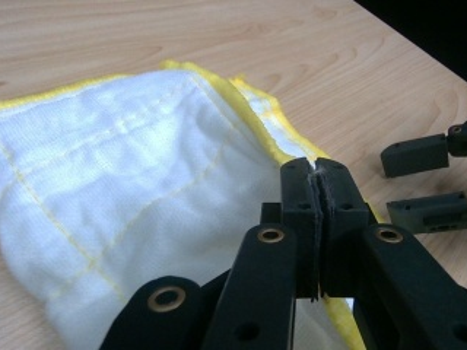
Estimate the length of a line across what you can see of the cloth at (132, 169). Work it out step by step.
Real size: about 16.1 cm
Endpoints: (0, 249), (261, 93)
Size in pixels = sqrt((261 - 0)^2 + (249 - 93)^2) = 304 px
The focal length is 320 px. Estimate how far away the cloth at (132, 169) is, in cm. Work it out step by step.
Distance from the camera = focal length * real size / size in pixels = 320 * 16.1 / 304 = 16.9 cm
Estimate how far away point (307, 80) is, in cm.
26.8
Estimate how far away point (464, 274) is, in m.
0.192
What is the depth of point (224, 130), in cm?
18.5
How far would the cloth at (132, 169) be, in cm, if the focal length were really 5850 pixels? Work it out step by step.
Distance from the camera = focal length * real size / size in pixels = 5850 * 16.1 / 304 = 309.8 cm
